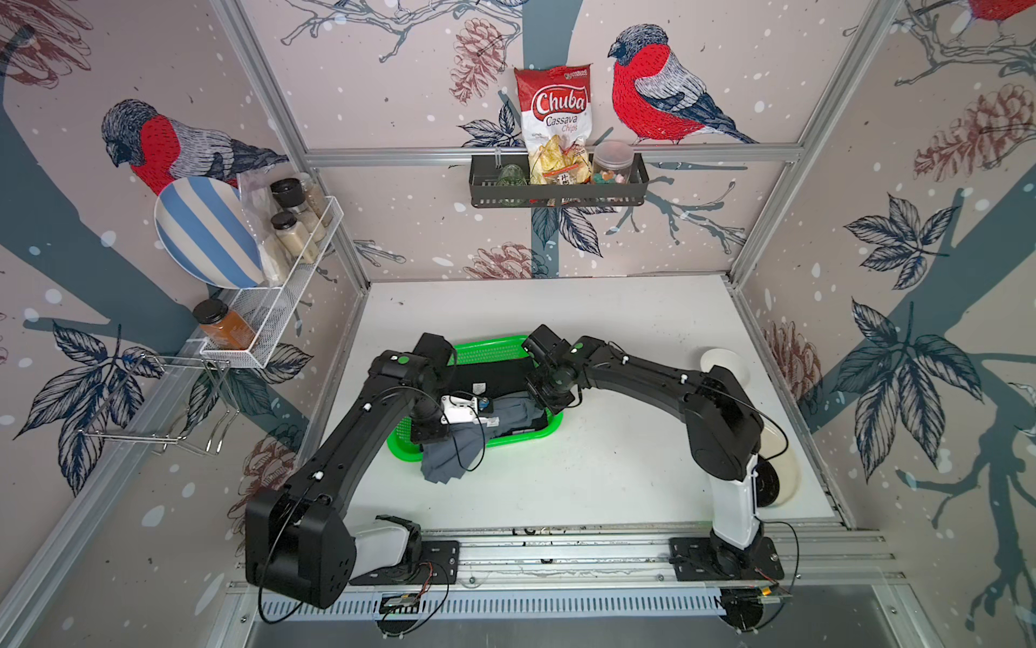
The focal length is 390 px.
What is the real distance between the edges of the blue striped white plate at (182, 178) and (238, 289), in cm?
20.0
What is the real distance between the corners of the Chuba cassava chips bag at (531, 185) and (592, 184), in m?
0.143
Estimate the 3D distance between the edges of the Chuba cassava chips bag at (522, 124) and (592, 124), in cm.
16.6
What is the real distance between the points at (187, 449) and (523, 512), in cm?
58.5
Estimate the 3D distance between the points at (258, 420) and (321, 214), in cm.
45.4
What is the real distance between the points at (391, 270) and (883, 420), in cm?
127.7
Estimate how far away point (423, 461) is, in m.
0.742
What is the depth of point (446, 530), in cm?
80.4
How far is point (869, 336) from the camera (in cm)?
79.3
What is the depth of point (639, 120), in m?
0.926
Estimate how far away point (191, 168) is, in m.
0.676
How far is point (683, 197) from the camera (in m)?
1.101
